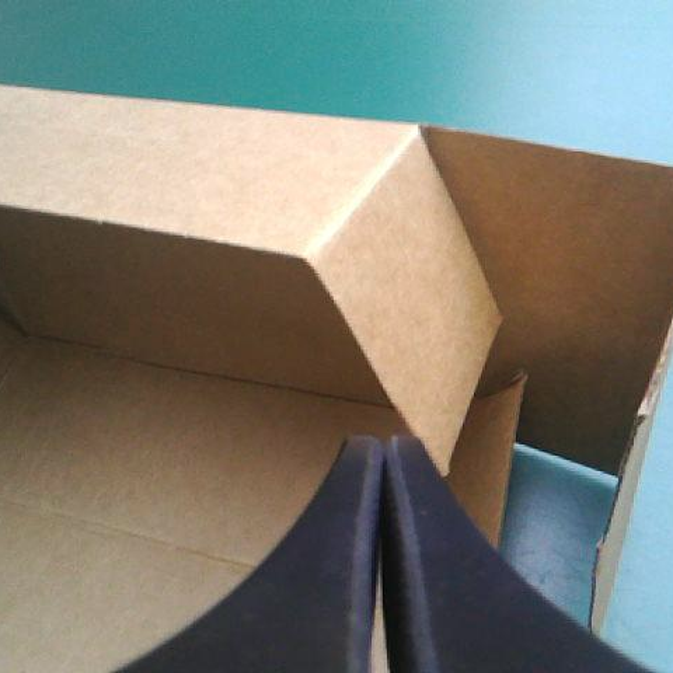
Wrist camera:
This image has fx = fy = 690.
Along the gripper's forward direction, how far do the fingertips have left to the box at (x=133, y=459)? 0.197 metres
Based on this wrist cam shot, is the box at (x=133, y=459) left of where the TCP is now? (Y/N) Y
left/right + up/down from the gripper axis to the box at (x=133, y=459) left: 0.123 metres, then down: 0.124 metres
